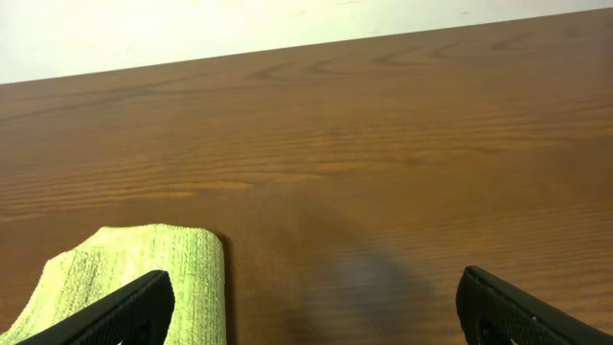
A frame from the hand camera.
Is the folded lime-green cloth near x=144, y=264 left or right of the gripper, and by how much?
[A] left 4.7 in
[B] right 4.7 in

[A]

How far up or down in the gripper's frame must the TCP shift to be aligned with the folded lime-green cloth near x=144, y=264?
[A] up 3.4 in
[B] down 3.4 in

[B]

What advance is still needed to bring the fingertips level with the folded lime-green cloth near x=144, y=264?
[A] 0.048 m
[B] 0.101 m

[B]

